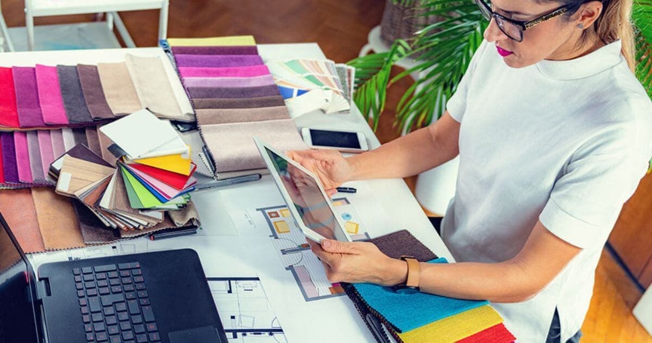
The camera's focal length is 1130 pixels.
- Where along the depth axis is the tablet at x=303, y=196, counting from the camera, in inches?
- 74.7 in
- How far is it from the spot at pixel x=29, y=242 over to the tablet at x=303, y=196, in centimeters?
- 45.5 cm
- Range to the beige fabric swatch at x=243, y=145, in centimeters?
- 208.4 cm
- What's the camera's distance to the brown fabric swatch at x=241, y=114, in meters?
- 2.162 m
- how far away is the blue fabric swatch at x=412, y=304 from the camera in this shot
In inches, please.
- 72.7 in
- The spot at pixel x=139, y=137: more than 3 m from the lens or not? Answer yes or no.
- No
